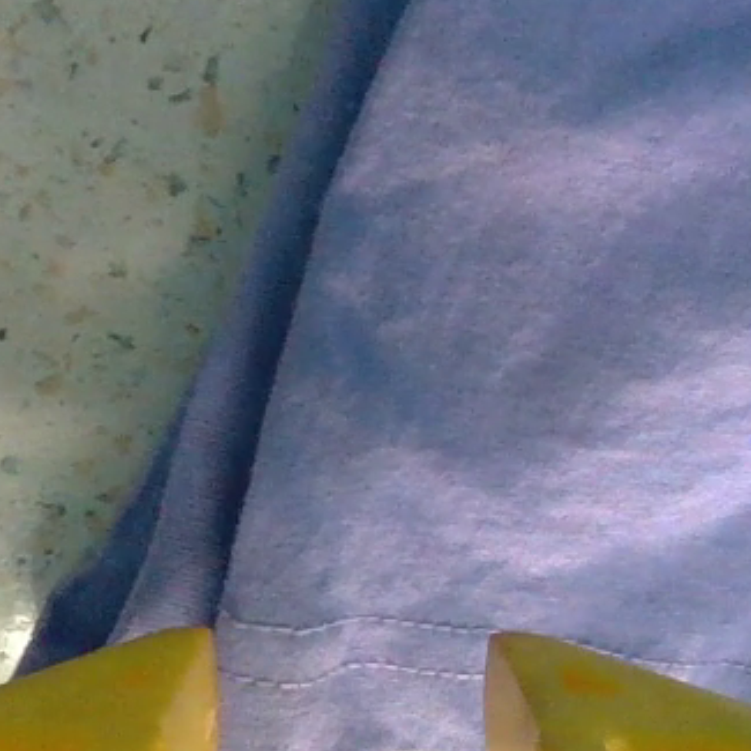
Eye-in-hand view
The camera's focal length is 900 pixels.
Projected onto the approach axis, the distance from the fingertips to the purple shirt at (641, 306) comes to 1.5 inches.
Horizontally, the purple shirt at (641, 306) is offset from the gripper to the right.
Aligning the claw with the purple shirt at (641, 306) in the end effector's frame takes 1.4 inches right and 1.0 inches up.
